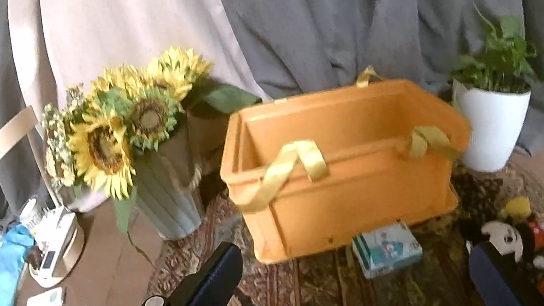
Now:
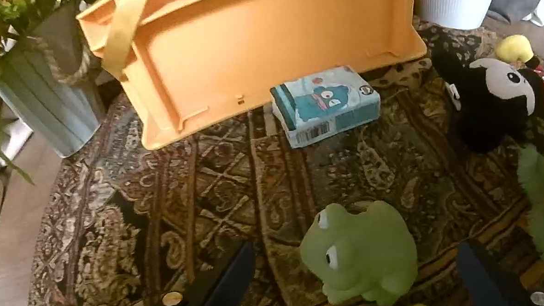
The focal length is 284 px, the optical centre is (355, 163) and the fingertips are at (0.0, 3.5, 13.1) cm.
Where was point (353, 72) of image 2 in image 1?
[406, 229]
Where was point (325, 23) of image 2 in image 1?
[391, 195]
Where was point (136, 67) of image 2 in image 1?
[263, 213]
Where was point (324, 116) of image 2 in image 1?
[388, 262]
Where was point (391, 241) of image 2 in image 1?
out of view
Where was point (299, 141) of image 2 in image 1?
[370, 274]
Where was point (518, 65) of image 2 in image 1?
[518, 220]
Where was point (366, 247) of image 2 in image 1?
out of view
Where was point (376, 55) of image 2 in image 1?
[422, 210]
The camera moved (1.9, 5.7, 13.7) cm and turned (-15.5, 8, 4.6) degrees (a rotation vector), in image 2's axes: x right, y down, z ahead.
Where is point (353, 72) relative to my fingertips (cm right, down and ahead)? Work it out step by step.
Match in image 1: (406, 229)
Lens distortion: too large to triangulate
Estimated depth ≈ 22.1 cm
Right of the camera ≈ -0.2 cm
Down from the camera ≈ -7.4 cm
Offset = (right, down, depth) - fingertips = (-0.2, -7.4, 22.1) - (0.0, 3.5, 13.1) = (-0.2, -10.9, 9.0) cm
Between the fingers? no
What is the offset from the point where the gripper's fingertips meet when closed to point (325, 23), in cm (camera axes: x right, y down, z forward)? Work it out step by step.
Match in image 1: (391, 195)
Lens distortion: too large to triangulate
Estimated depth ≈ 21.1 cm
Right of the camera ≈ -2.5 cm
Down from the camera ≈ -11.5 cm
Offset = (right, down, depth) - fingertips = (-2.5, -11.5, 21.1) - (0.0, 3.5, 13.1) = (-2.5, -15.0, 8.0) cm
Between the fingers? no
